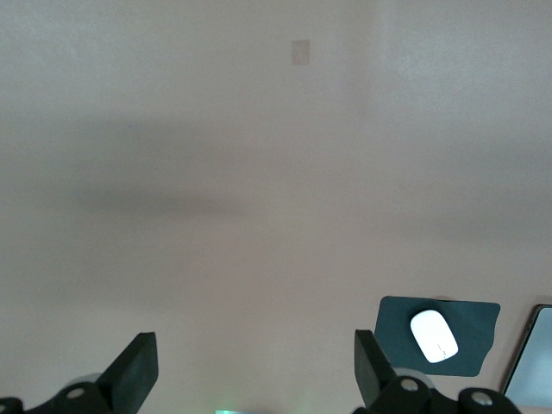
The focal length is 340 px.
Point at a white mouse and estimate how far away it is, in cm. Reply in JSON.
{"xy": [432, 332], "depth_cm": 54.9}
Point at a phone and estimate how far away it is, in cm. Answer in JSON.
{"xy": [528, 381], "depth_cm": 60.0}
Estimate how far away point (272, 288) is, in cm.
54.6
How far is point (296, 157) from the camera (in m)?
0.474
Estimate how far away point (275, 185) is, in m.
0.488
